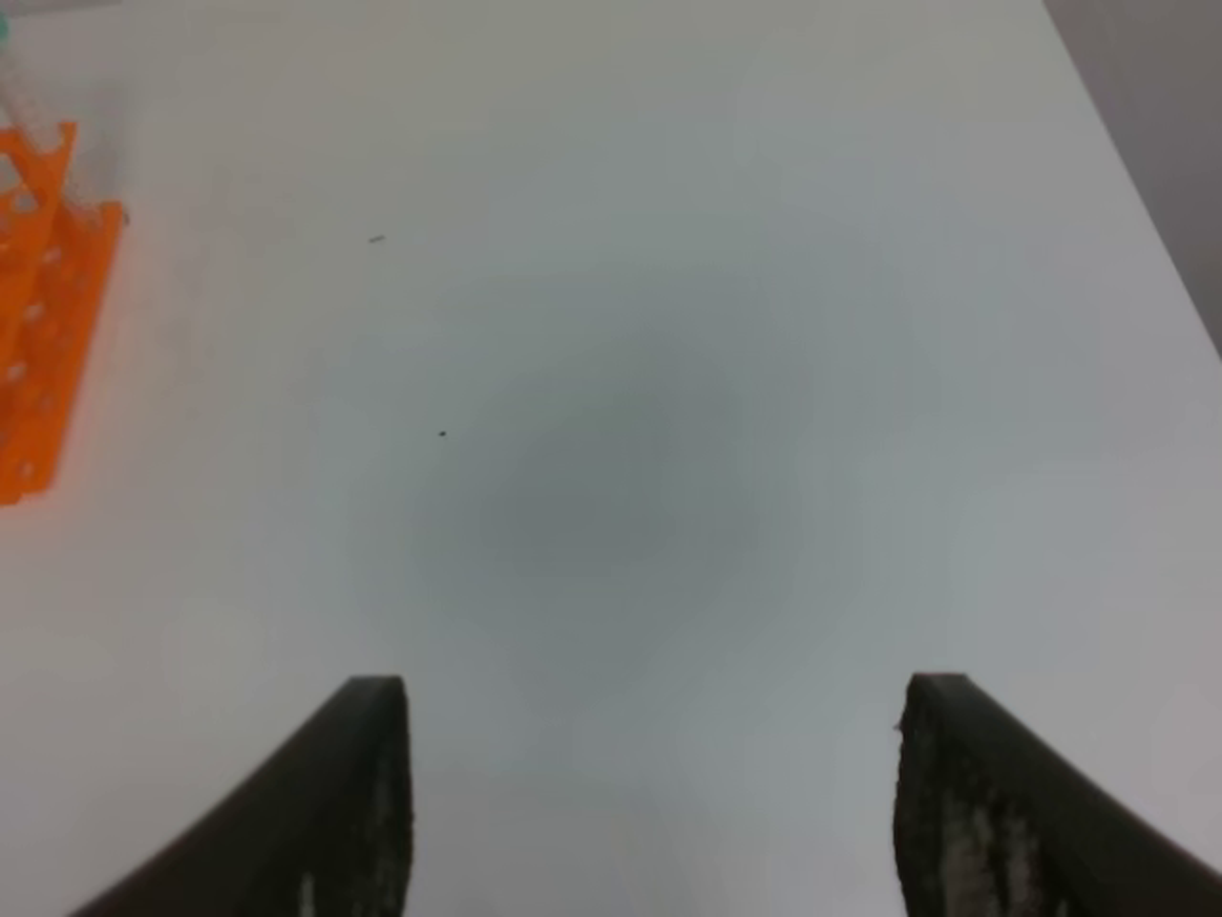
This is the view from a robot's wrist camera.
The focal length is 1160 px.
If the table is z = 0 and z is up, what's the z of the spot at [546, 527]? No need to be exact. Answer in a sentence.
It's 0 mm up.

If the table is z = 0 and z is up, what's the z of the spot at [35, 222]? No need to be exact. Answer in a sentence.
Its height is 50 mm.

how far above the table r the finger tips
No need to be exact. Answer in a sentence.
I'd estimate 256 mm.

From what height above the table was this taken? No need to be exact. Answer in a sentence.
The camera is at 371 mm.

